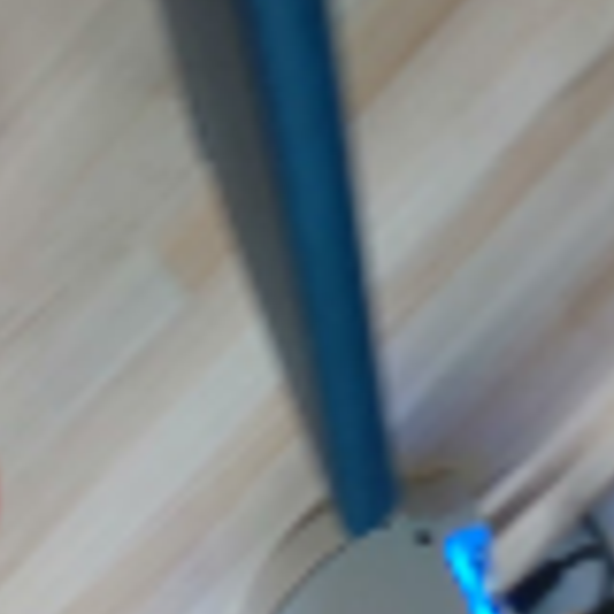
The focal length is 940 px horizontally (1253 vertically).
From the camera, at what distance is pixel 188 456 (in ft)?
1.42

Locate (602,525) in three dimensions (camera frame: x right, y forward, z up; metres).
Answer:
(0.200, 0.651, -0.111)

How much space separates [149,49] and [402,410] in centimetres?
23.9

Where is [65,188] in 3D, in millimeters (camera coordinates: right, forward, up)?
(-86, 335, 32)

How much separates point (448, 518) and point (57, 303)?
0.25m

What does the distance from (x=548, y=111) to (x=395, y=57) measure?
0.10 metres

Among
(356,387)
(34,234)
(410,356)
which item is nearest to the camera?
(356,387)

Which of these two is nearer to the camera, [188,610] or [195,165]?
[195,165]

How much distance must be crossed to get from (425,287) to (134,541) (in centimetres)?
16.6

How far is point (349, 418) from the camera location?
23.6cm

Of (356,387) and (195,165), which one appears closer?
(356,387)

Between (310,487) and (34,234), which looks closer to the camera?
(34,234)

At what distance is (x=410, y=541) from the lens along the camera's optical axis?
1.629 ft

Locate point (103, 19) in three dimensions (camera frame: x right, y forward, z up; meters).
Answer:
(-0.067, 0.309, 0.071)

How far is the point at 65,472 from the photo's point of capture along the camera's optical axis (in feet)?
1.33

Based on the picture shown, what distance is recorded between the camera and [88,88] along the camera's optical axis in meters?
0.32

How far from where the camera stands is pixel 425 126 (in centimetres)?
40.8

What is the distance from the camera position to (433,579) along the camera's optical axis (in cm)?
49.0

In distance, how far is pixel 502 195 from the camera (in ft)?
1.49

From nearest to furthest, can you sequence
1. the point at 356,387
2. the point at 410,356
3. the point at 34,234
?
1. the point at 356,387
2. the point at 34,234
3. the point at 410,356

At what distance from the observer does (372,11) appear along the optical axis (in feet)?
1.19

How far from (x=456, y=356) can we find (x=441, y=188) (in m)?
0.09

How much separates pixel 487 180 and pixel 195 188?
0.498 ft
